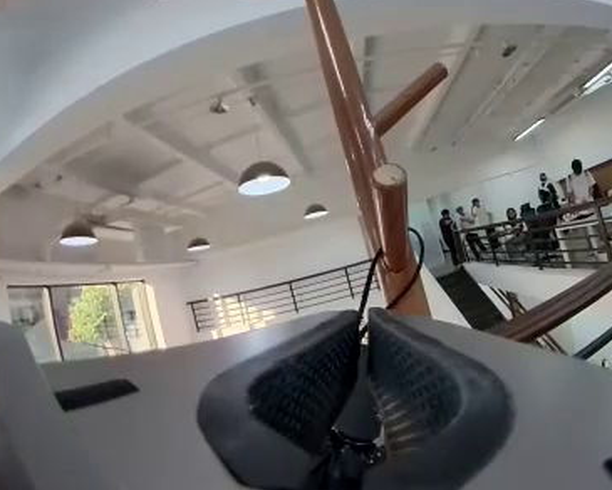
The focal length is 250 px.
Input: I want the depth gap: how far behind point (374, 141) is point (170, 31) in millimetres? Answer in a sentence.
Output: It's 580 mm farther away.
Input: What is the Euclidean distance between point (352, 155) and point (374, 141) in millimetres? Tell me briefly.
Output: About 22 mm apart.
Input: Camera-to-point (352, 155) range in millimetres? Answer in a sentence.
Output: Point (352, 155) sits about 197 mm away.
Input: Judge whether point (394, 250) lies more than 70 mm away from the camera. (Y/N)
Output: Y.
Input: what is distance between point (207, 26) and point (170, 31)
Answer in millimetres. Tell me briefly.
Output: Looks like 177 mm.
Input: Point (366, 187) and point (207, 26): how much farther off is the second one in millimetres? Tell me briefly.
Output: 550 mm behind.
Input: Let me know the depth of point (153, 4). Answer in millimetres. Tell me briefly.
Output: Roughly 753 mm from the viewpoint.
